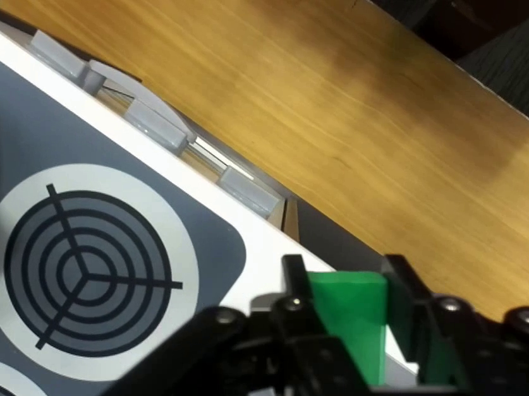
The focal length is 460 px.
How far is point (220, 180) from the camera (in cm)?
27.4
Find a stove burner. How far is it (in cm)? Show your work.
Position in the image: (90, 283)
Edge pixels: (14, 227), (154, 327)
Size in the image = sqrt((154 - 14)**2 + (327 - 227)**2) = 172 px
True size ~ 9.1 cm
Distance = focal length * true size / size in the image = 460 * 9.1 / 172 = 24.3 cm
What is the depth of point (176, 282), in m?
0.241
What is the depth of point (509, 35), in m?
1.015
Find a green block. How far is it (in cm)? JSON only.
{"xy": [348, 291], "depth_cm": 16.0}
